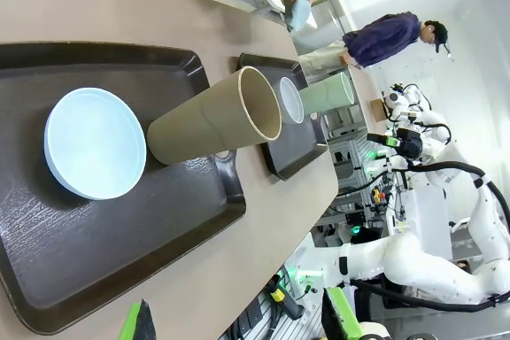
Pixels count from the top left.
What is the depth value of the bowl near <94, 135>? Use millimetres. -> approximately 310 millimetres
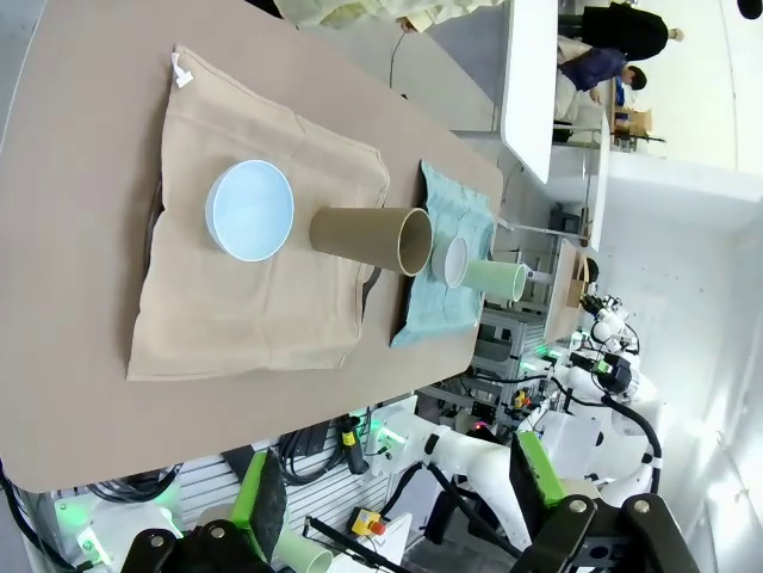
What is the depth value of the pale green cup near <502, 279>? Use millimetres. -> approximately 953 millimetres
